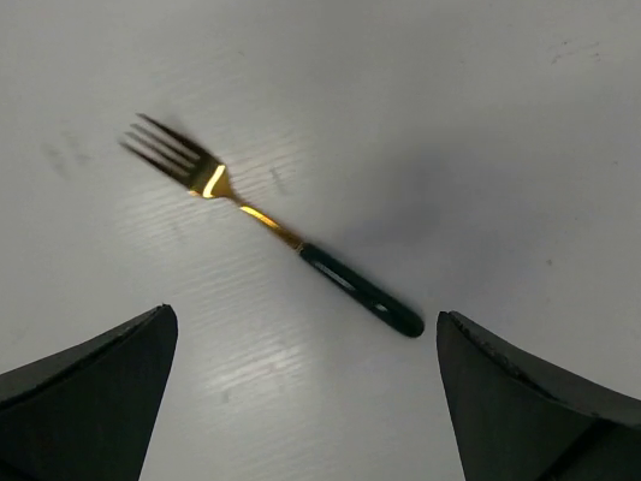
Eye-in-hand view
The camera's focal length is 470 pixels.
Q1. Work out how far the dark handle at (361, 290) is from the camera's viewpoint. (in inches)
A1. about 10.3in

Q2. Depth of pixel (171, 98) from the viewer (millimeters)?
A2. about 253mm

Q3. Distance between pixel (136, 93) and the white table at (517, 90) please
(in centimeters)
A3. about 20.2cm

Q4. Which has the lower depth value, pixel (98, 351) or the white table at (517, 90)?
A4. pixel (98, 351)

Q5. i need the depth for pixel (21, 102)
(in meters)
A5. about 0.254m

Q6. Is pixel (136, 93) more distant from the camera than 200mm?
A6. yep

